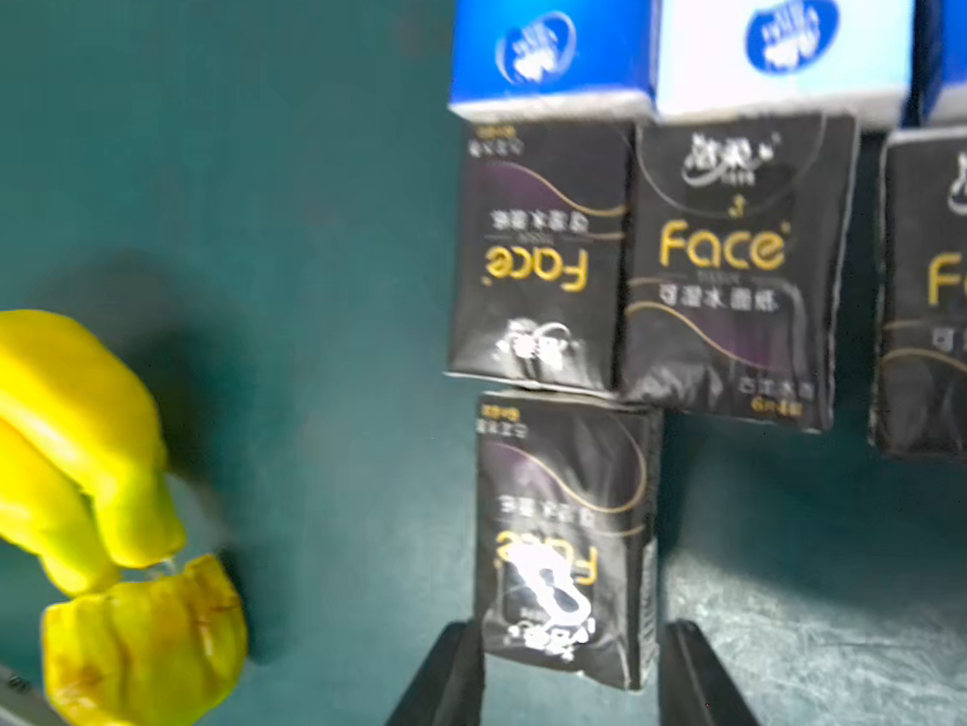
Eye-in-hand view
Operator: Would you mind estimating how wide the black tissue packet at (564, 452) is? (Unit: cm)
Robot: 4.4
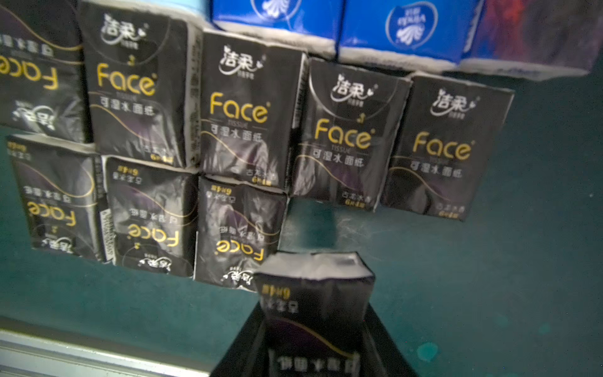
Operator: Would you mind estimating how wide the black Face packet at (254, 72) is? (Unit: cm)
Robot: 4.6
